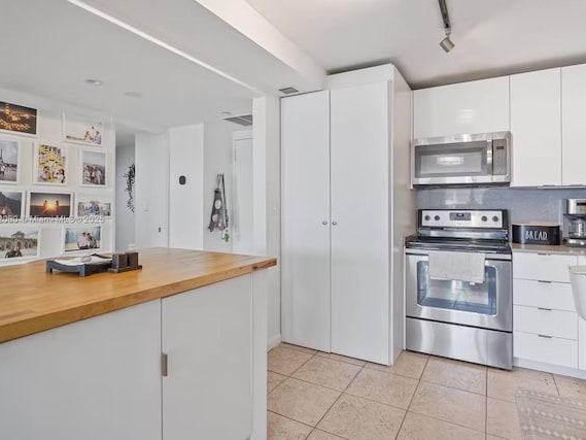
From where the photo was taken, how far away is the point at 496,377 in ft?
8.19

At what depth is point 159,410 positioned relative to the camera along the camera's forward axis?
4.08 ft

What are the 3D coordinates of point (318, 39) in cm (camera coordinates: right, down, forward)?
(18, -126, 246)

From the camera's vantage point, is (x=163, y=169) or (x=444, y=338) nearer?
(x=444, y=338)

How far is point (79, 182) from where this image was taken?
335cm

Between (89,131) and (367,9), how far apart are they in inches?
108

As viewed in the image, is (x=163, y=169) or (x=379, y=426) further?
(x=163, y=169)

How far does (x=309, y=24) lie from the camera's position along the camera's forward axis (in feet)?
7.41

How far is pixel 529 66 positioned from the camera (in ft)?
9.50

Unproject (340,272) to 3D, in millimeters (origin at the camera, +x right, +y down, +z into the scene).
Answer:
(388, 427, 2873)

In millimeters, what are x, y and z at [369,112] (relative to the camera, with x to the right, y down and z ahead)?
(590, -827, 2717)

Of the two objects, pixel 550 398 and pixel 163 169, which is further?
pixel 163 169

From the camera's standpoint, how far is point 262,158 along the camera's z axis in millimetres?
3005

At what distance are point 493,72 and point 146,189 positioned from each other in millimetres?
4000

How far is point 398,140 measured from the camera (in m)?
2.77

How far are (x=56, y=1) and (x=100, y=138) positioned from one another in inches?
82.9

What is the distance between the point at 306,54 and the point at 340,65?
366 millimetres

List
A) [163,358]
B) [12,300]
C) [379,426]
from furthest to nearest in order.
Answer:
[379,426] > [163,358] > [12,300]

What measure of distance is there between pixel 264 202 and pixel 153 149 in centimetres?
222

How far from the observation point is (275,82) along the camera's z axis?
2.74 meters

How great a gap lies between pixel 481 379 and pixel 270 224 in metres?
1.96

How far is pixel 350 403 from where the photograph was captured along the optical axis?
7.22 ft

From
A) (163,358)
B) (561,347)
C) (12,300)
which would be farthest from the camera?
(561,347)
